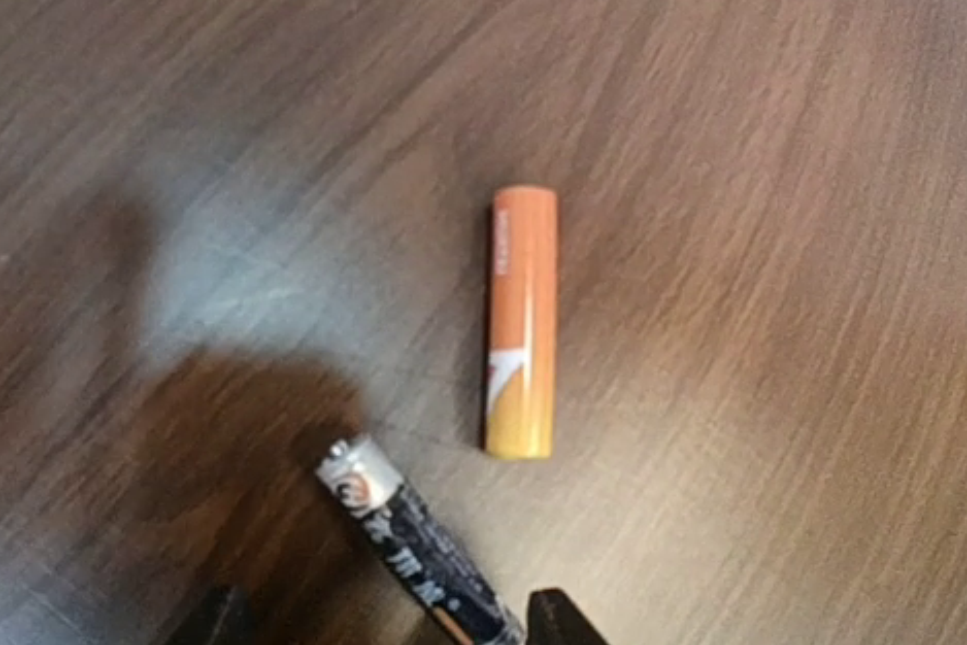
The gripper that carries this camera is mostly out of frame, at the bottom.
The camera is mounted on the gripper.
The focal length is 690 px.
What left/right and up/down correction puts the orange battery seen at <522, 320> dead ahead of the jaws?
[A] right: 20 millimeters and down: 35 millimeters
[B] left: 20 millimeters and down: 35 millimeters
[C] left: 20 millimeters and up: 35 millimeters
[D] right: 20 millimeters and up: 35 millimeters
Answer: D
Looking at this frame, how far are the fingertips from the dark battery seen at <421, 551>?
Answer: 12 millimeters
